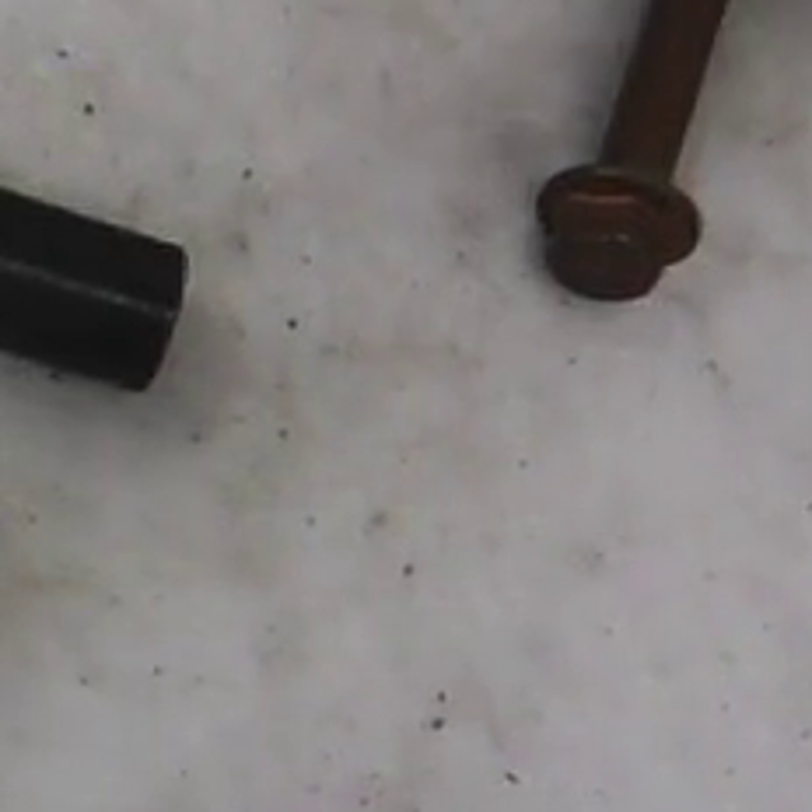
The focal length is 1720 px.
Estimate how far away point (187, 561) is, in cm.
20.9
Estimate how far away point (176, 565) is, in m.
0.208
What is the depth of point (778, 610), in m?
0.226
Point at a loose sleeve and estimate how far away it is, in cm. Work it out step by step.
Position in the image: (26, 271)
Edges: (6, 347), (54, 204)
Apparent size = sqrt((54 - 6)**2 + (347 - 204)**2) = 151 px
True size ~ 1.7 cm
Distance = focal length * true size / apparent size = 1720 * 1.7 / 151 = 19.4 cm
